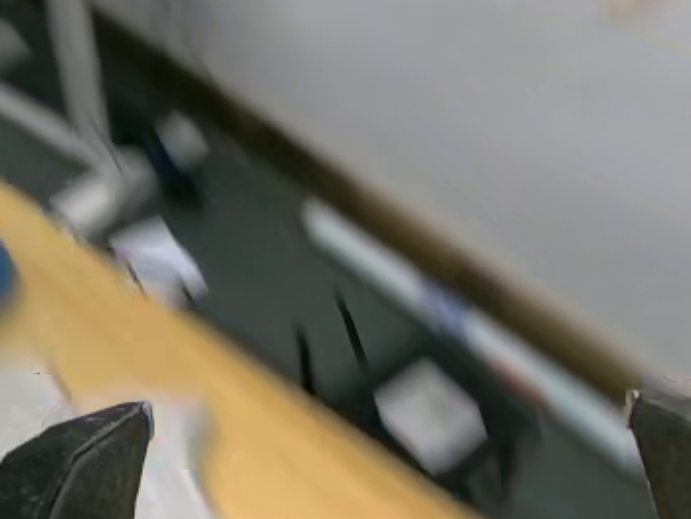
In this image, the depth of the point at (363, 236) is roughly 46.7 in.
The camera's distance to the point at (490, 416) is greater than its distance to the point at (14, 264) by 25.5 in.
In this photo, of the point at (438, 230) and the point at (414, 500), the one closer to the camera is the point at (414, 500).
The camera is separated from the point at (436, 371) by 40.7 in.
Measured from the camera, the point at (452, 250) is 44.5 in away.
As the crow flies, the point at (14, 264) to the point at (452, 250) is 33.1 in.
